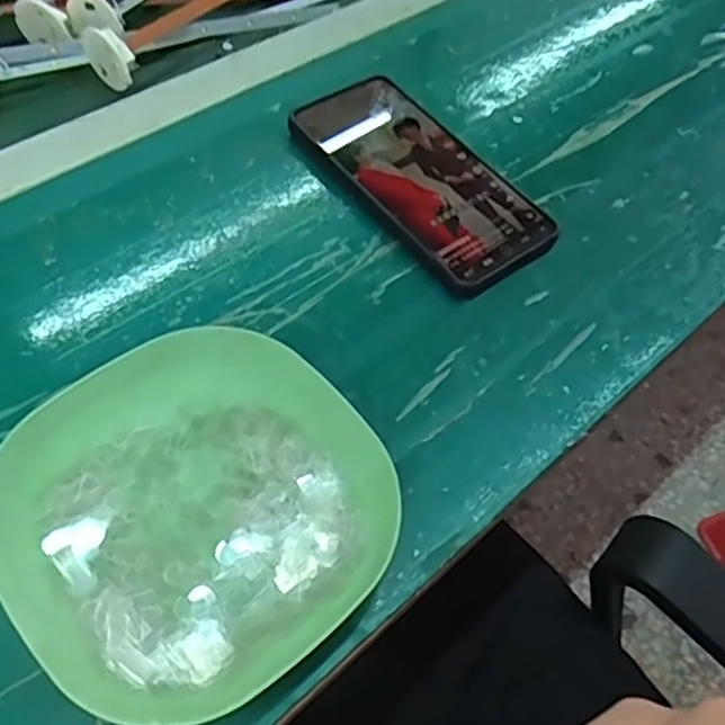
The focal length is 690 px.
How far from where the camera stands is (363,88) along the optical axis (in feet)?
1.45

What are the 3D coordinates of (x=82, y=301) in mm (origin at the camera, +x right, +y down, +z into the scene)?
(-140, -31, 346)

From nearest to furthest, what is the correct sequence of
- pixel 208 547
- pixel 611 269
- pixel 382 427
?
1. pixel 208 547
2. pixel 382 427
3. pixel 611 269

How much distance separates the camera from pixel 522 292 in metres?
0.37

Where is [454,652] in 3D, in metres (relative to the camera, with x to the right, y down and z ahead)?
(0.062, 0.196, 0.467)

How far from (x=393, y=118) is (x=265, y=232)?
11.5cm

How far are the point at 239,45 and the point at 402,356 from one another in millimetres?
295

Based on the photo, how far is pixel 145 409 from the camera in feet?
1.00

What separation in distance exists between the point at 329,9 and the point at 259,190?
8.11 inches

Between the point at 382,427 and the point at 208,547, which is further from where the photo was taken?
the point at 382,427

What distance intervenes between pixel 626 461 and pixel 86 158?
3.344 ft

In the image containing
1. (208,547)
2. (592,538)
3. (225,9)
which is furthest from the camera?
(592,538)

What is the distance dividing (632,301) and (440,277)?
0.345 ft

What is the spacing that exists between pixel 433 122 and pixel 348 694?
37.9 cm

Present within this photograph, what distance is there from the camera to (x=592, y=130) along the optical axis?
0.46 metres

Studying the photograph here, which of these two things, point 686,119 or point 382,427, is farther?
point 686,119

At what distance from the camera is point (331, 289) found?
361mm

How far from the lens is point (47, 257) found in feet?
1.18

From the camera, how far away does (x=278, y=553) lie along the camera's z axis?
0.28 metres

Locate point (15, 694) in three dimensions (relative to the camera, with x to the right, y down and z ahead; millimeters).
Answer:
(-125, 119, 248)

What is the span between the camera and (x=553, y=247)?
385mm

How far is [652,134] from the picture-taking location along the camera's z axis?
0.46 meters

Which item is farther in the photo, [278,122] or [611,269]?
[278,122]
